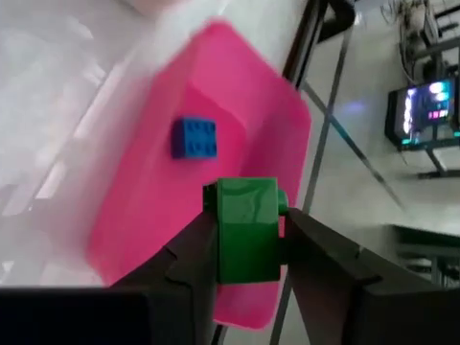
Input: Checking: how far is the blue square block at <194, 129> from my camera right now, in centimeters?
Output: around 24.5 cm
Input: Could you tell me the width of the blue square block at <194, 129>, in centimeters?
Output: around 3.5 cm
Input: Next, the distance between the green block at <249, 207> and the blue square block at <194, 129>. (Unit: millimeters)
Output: around 158 mm
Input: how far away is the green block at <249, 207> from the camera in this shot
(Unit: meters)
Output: around 0.096 m
